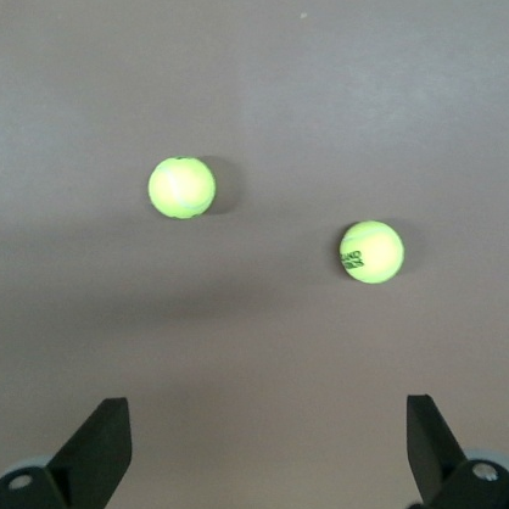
check: width of the yellow-green tennis ball at (182, 185) < 30 mm?
(A) No
(B) Yes
Answer: (A)
how far away is the yellow-green tennis ball at (182, 185) from the camera in this shot
(A) 4225 mm
(B) 2038 mm
(C) 983 mm
(D) 474 mm
Answer: (D)
